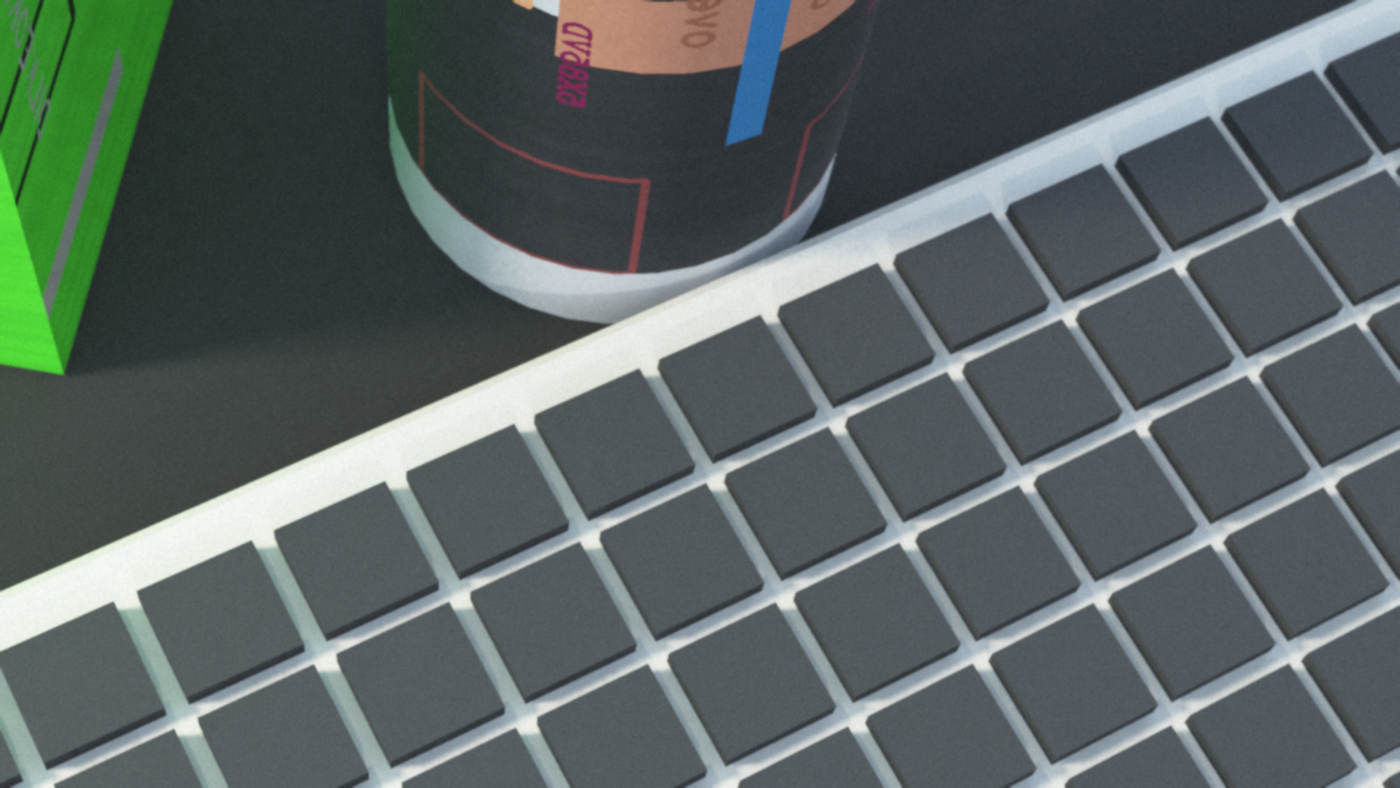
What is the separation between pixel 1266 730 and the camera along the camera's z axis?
0.330 metres

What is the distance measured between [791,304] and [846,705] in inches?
2.27

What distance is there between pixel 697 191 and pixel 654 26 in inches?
1.60

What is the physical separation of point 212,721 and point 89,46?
0.091m

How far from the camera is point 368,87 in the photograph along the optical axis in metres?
0.379

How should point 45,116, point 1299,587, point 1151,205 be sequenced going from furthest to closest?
point 1151,205, point 1299,587, point 45,116

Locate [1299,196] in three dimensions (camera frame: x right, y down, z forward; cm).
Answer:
(8.8, -2.9, 37.0)

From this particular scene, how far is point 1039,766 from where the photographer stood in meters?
0.328

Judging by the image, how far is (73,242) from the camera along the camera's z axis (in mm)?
345

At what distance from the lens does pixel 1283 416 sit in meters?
0.354

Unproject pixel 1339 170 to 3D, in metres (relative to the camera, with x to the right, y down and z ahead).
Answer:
(0.094, -0.033, 0.370)

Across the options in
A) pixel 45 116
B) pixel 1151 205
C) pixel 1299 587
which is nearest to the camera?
pixel 45 116

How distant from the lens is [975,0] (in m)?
0.397

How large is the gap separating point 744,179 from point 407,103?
0.048 metres

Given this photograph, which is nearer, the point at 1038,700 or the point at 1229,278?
the point at 1038,700

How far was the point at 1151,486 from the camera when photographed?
13.53 inches

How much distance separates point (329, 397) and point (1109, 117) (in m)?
0.121

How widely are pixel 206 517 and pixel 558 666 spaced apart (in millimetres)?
51

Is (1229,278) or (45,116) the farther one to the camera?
(1229,278)

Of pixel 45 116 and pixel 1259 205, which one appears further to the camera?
pixel 1259 205

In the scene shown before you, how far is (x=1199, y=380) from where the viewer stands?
35.5 centimetres

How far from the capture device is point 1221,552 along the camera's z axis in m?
0.344

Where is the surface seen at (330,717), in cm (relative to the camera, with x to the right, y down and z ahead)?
(-4.6, 4.1, 31.8)
